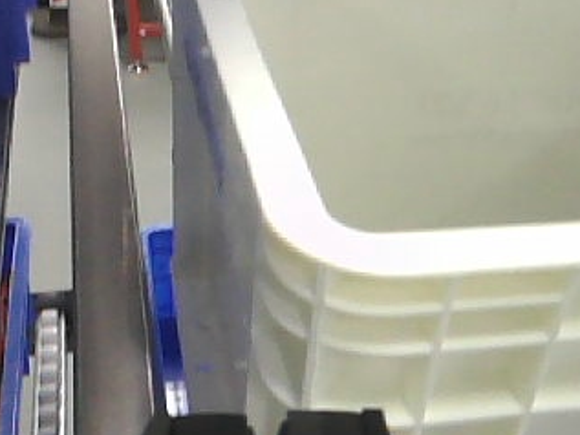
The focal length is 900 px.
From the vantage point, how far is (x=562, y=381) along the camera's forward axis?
0.219 meters

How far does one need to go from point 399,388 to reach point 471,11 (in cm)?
28.5

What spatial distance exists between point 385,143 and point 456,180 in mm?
52

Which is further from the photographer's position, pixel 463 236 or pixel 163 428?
pixel 463 236

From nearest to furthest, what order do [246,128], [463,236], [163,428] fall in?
1. [163,428]
2. [463,236]
3. [246,128]

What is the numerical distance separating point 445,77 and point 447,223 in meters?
0.093

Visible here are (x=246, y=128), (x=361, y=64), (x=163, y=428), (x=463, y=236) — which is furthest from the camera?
(x=361, y=64)

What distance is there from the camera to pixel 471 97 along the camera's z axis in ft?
1.571

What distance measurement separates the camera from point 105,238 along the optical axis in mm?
511

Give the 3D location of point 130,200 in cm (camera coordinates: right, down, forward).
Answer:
(-9.6, -1.1, 54.5)

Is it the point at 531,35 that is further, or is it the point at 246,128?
the point at 531,35

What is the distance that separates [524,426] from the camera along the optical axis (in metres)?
0.221

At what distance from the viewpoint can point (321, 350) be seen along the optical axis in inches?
7.86

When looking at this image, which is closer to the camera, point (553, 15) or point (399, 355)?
point (399, 355)

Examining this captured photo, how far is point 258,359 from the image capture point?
0.222m

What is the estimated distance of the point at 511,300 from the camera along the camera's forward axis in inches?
7.64

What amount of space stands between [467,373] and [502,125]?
0.305 meters

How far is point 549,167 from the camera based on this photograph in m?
0.517

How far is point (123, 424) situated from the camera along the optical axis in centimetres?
39.9

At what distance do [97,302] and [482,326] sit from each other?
30.3 centimetres

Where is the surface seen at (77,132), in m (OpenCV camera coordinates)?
(-0.141, -0.057, 0.605)

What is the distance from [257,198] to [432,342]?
50mm

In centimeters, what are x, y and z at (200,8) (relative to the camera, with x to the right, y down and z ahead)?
(-2.7, -6.4, 28.0)
